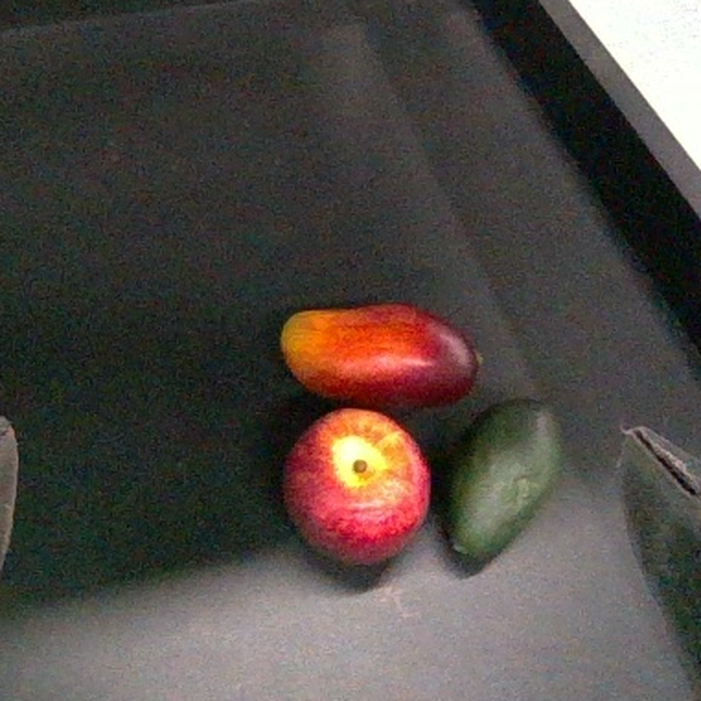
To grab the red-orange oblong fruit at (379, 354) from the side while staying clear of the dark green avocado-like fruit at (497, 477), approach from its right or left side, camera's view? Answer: left
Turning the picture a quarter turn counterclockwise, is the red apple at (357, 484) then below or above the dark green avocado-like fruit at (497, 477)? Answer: below
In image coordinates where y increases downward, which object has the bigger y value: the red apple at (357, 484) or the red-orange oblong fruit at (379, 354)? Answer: the red apple
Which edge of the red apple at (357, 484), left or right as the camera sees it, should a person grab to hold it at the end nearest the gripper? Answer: left
